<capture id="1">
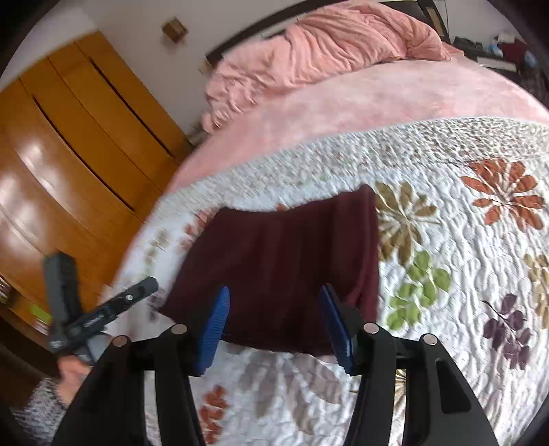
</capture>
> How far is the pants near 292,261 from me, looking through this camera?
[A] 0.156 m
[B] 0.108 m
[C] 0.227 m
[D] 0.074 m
C
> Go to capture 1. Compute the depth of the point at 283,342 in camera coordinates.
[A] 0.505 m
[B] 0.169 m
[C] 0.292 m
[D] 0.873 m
B
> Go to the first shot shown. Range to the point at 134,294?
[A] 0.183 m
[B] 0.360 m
A
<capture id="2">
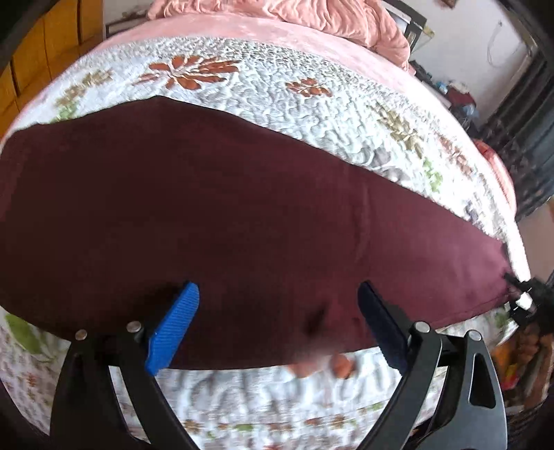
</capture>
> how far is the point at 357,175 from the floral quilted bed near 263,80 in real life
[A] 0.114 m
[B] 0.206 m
B
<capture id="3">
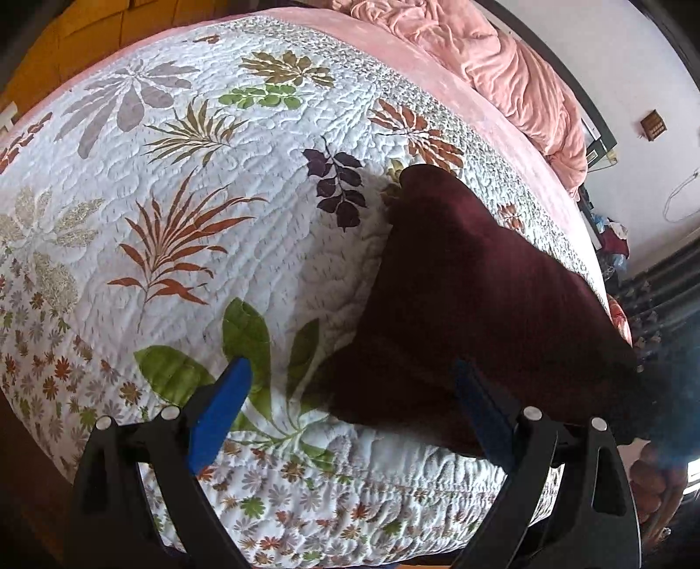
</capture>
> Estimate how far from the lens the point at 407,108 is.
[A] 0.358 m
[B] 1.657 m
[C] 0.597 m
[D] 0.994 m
A
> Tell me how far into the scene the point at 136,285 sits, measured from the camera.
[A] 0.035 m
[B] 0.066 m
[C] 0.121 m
C
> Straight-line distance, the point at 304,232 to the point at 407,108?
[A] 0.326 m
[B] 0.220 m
A
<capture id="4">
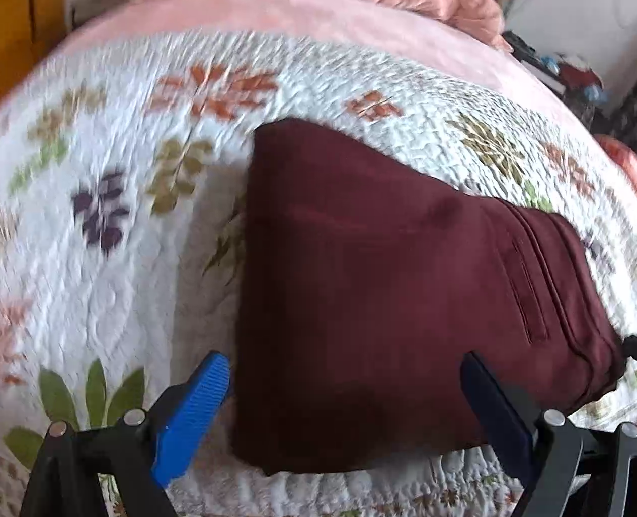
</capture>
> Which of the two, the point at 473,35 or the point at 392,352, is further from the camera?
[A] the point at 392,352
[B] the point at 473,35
B
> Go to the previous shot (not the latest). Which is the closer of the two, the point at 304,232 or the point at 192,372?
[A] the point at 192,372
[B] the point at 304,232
A
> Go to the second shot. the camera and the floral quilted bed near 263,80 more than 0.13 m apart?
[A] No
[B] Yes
B
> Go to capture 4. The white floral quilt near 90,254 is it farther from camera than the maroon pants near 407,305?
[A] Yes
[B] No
A
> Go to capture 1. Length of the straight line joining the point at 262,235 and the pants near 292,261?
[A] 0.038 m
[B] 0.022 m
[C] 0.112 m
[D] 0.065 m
D
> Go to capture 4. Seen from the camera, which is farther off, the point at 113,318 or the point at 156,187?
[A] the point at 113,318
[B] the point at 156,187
B
